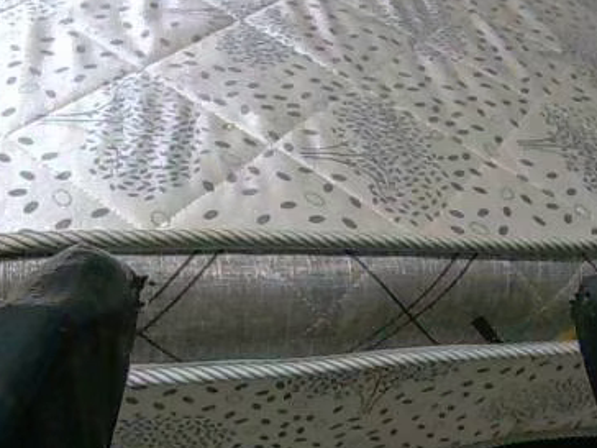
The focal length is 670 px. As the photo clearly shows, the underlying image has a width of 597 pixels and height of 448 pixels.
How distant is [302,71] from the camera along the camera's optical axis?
17.72 inches

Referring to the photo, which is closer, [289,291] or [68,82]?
[289,291]

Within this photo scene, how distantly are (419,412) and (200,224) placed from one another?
20.0 cm

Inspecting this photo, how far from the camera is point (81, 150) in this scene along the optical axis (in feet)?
1.16

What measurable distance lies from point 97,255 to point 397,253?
273 mm

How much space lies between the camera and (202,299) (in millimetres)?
325

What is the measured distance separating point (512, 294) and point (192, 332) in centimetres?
18.3

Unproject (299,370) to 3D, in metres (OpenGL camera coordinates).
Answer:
(0.001, -0.079, -0.357)

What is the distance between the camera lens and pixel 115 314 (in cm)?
8.5

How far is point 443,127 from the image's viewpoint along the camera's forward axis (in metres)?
0.44

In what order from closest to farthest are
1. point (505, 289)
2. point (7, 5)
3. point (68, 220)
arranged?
point (68, 220) < point (505, 289) < point (7, 5)

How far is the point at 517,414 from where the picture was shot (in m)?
0.47

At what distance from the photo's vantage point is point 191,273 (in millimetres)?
322

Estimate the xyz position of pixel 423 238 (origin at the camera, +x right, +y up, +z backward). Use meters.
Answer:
(0.068, -0.008, -0.363)

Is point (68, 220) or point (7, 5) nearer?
point (68, 220)

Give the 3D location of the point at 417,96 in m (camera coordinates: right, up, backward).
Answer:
(0.082, 0.087, -0.461)

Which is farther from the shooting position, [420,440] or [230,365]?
[420,440]

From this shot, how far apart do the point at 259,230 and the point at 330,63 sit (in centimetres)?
17.5

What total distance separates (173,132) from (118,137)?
0.03 m

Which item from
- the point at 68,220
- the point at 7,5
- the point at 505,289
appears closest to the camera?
the point at 68,220

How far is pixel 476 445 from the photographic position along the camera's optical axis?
1.626 feet

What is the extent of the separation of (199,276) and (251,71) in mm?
169

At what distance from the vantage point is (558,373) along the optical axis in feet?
1.42
